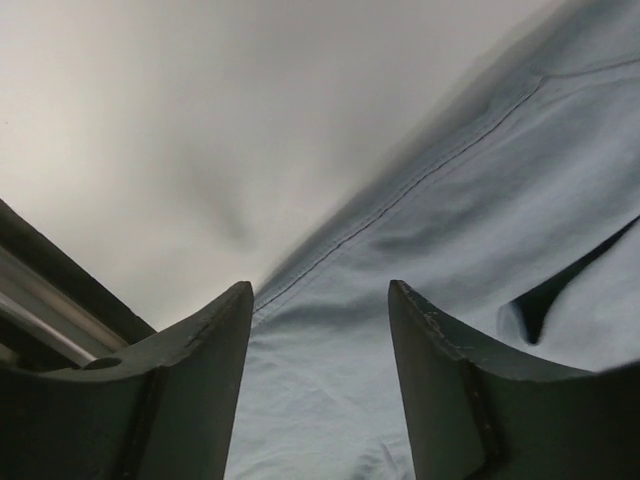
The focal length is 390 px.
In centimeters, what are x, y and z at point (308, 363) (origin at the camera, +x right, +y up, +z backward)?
(-0.7, -6.3, -20.1)

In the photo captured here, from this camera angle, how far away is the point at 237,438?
252mm

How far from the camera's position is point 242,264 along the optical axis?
17.0 cm

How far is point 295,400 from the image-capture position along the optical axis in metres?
0.226

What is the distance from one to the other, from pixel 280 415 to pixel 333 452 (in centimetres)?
6.4

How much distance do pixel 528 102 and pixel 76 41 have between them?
0.452ft

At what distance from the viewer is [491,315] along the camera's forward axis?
0.185 m

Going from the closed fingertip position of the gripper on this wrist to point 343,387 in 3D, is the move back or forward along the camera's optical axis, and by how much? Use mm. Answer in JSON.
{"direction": "forward", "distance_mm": 67}

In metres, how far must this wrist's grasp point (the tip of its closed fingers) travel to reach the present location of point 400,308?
0.035

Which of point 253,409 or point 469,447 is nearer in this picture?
point 469,447

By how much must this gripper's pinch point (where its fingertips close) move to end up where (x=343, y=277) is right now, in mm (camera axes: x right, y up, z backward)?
(11, 2, -19)

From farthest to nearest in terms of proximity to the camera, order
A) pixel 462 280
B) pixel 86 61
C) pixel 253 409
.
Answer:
1. pixel 253 409
2. pixel 462 280
3. pixel 86 61

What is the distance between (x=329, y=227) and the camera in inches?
6.34

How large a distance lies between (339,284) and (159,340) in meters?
0.093

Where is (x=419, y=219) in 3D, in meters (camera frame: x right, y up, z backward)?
(0.038, 0.009, -0.153)

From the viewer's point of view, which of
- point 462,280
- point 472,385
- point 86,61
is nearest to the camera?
point 472,385

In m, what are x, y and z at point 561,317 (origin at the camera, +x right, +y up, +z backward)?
(0.111, -0.035, -0.180)

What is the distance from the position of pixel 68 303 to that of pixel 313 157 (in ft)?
0.474

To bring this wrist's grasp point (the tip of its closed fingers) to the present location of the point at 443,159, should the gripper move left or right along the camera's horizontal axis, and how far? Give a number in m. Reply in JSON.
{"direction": "right", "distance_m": 0.045}

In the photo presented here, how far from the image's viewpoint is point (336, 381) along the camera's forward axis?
21.3cm

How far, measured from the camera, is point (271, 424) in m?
0.242

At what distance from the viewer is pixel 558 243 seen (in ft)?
0.520

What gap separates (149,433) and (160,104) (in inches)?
3.97

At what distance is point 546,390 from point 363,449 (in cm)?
25.7

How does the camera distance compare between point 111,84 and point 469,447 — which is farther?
point 111,84

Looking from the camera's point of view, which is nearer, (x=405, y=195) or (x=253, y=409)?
(x=405, y=195)

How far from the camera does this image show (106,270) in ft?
0.547
